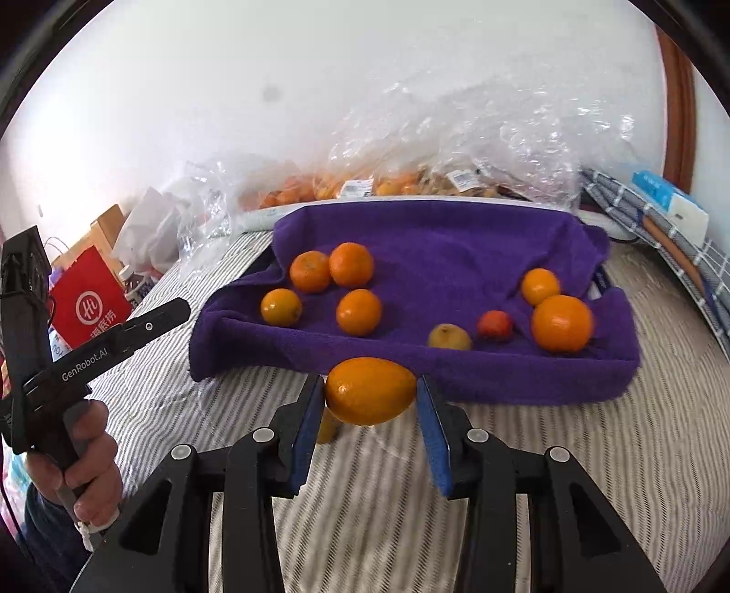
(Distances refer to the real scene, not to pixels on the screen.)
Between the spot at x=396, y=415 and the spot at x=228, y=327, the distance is 14.9 cm.
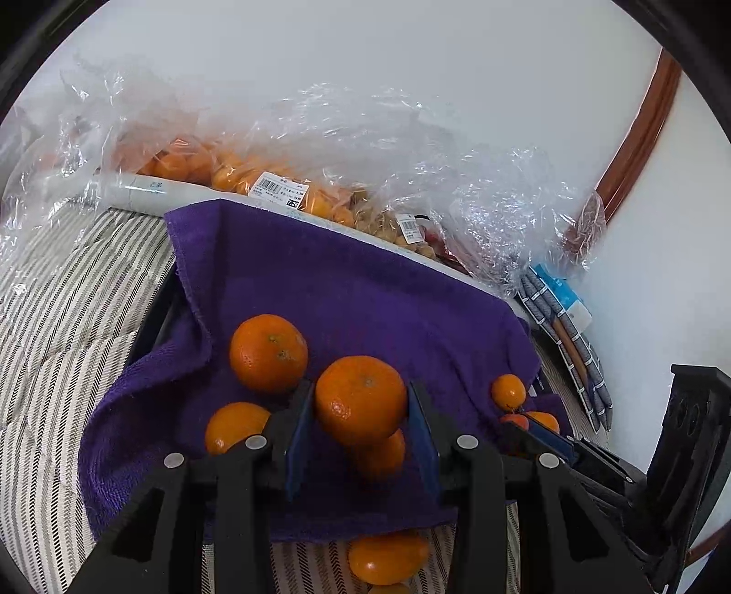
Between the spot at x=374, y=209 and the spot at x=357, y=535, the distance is 29.8 cm.
